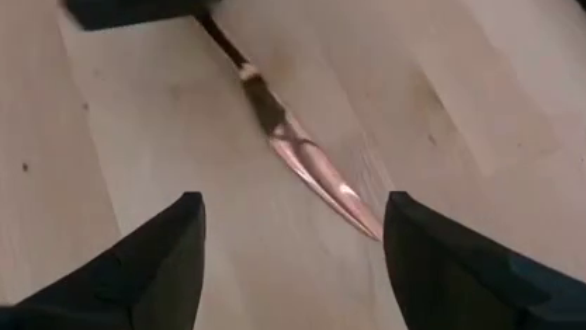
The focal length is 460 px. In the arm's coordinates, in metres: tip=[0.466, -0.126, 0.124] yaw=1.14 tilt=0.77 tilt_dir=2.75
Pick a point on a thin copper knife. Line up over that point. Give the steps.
Thin copper knife: at (293, 141)
Going straight down, the gripper lands at: (280, 270)
Offset right in the image: about 0.007 m
Offset up in the image: about 0.068 m
Image right, in the arm's axes = (cos(yaw), sin(yaw)) = (cos(1.14), sin(1.14)) = (0.418, 0.909)
Image up, in the arm's axes = (-sin(yaw), cos(yaw)) = (-0.909, 0.418)
Move = offset right * image right + offset up * image up = 0.007 * (0.418, 0.909) + 0.068 * (-0.909, 0.418) = (-0.059, 0.035) m
New position = tip + move = (0.466, -0.126) + (-0.059, 0.035) = (0.407, -0.091) m
Distance to move = sqrt((-0.059)^2 + 0.035^2) = 0.069 m
Already lined up (within 0.02 m)? 0.069 >= 0.02, so no
